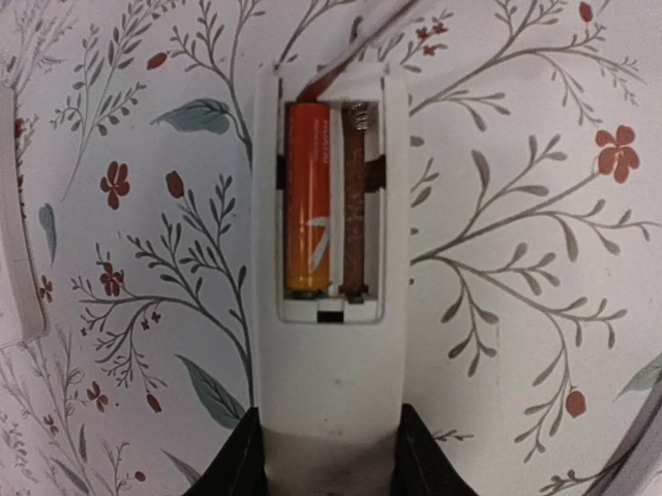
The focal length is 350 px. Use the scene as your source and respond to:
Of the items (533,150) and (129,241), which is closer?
(533,150)

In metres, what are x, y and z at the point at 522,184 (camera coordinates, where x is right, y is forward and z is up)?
(0.053, 0.086, 0.016)

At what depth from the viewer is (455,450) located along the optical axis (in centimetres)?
9.3

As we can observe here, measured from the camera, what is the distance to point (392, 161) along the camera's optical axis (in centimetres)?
7.5

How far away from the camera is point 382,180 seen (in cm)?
7.7

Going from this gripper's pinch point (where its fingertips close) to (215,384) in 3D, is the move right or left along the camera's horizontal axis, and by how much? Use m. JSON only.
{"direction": "left", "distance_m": 0.038}

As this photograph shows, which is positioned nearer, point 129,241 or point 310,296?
point 310,296

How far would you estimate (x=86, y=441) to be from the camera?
5.07 inches

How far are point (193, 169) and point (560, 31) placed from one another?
0.409ft

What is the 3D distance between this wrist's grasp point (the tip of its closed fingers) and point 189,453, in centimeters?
6.5

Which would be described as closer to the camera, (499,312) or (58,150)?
(499,312)

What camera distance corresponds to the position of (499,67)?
0.278ft

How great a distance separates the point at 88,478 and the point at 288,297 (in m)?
0.178

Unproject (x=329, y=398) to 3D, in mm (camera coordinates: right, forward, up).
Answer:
(0, 76, -36)

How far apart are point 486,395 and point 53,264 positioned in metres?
0.176

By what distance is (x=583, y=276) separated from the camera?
8.3 cm

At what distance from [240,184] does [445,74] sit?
0.222 feet

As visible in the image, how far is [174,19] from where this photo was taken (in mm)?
105

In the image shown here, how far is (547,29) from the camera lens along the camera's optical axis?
8.0cm

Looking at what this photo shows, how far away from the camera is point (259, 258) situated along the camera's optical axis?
0.253 feet

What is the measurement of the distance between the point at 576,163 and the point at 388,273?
6.5 cm

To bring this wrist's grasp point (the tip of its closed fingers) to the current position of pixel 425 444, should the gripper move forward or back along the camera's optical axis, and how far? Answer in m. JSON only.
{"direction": "back", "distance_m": 0.027}

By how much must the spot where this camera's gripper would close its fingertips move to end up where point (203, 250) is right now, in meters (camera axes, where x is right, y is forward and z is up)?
(-0.039, 0.012, 0.049)

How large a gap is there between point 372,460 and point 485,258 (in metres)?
0.060

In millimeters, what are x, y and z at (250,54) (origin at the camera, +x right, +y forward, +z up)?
(-25, 100, 60)
